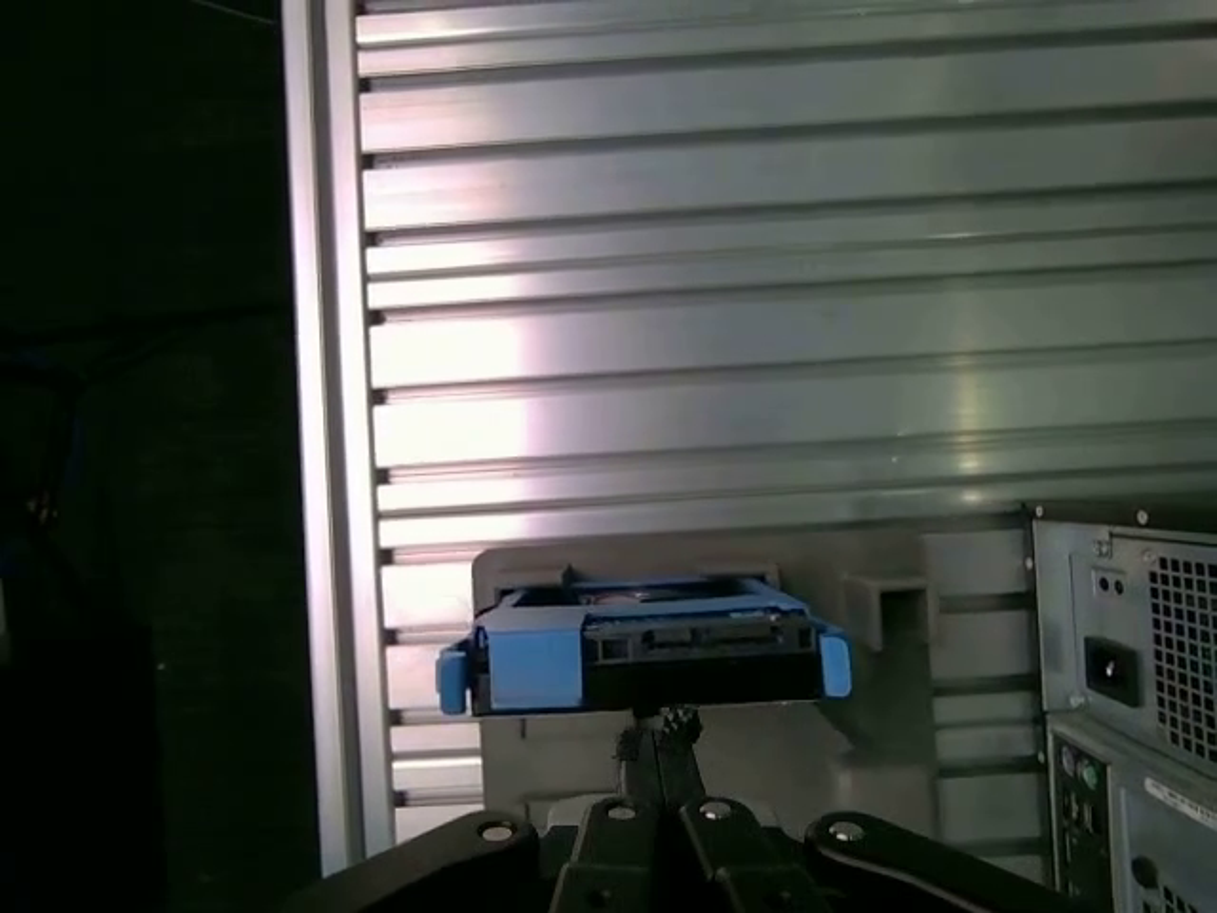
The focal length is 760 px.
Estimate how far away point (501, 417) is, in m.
0.374
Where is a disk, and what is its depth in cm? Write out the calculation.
Pixel: (647, 659)
Endpoints: (444, 651), (843, 635)
Size in pixels = √((843 - 444)² + (651 - 635)²) = 399 px
True size ≈ 11.1 cm
Distance = focal length · true size / size in pixels = 760 · 11.1 / 399 = 21.1 cm
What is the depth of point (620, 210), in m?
0.374
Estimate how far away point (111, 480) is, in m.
1.199
